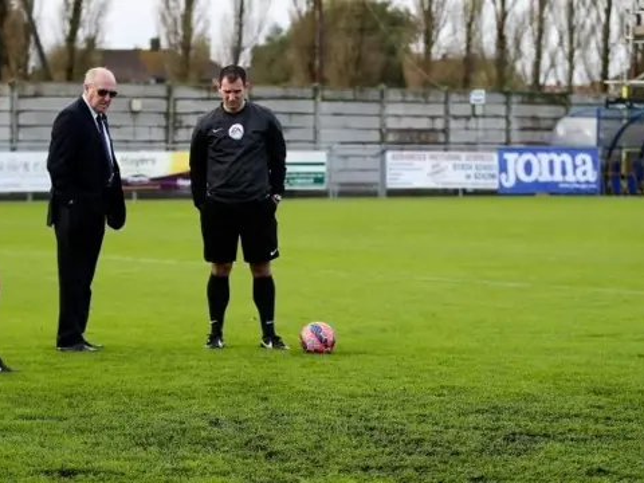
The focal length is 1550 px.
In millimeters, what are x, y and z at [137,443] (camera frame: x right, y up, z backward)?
(-887, -971, -7425)

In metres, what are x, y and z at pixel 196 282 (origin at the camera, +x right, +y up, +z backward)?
(-1.44, -0.47, -17.71)

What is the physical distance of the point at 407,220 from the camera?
31.7 metres

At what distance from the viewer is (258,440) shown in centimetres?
747

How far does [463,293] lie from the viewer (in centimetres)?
1613

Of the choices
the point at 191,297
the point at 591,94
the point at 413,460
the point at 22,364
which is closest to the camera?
the point at 413,460

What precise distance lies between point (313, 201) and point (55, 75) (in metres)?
19.7

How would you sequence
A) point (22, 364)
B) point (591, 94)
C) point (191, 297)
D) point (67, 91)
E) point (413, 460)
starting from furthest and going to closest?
point (591, 94), point (67, 91), point (191, 297), point (22, 364), point (413, 460)

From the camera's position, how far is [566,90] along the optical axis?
222 ft

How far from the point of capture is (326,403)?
337 inches

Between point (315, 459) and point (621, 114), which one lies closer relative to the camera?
point (315, 459)

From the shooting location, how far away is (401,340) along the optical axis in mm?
11878

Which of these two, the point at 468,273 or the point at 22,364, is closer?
the point at 22,364

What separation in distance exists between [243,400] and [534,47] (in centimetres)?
6007

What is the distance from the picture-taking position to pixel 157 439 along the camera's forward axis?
24.7ft

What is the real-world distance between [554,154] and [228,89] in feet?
124

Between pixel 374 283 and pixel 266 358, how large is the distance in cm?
696

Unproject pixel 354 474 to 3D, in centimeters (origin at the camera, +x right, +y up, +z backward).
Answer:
(14, -101, -673)

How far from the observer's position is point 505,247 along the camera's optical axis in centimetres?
2353

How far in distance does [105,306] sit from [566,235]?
13.2 metres

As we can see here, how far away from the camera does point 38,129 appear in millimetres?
47837

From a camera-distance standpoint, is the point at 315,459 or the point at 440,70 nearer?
the point at 315,459

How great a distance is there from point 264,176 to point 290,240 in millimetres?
13954
